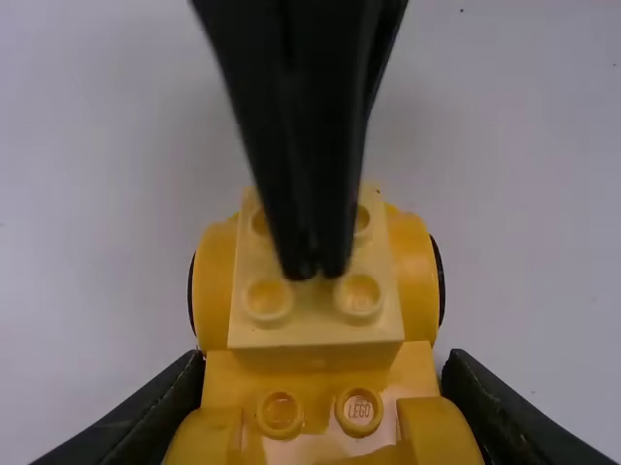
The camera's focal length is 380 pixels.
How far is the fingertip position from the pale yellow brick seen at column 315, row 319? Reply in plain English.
Estimated at 1.1 in.
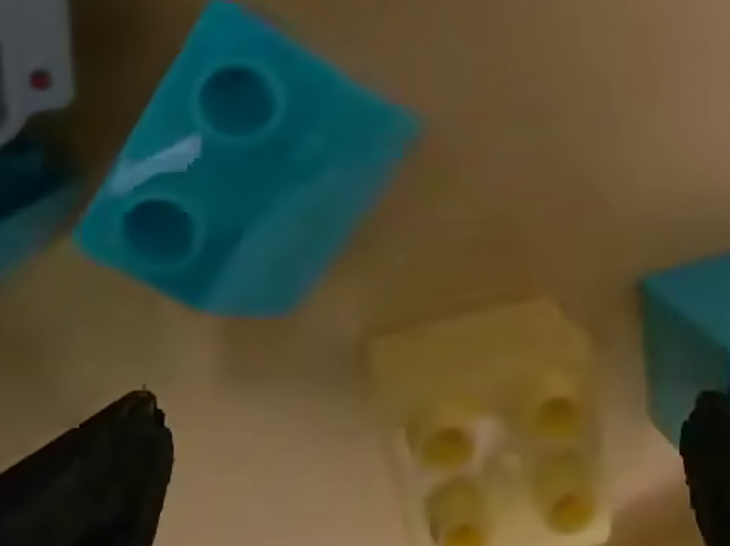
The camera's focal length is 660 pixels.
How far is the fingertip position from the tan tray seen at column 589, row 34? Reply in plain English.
Estimated at 2.6 in.
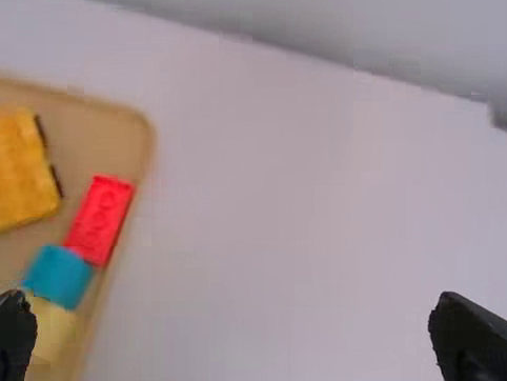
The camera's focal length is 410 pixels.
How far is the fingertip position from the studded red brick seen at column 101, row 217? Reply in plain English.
Estimated at 9.3 in.
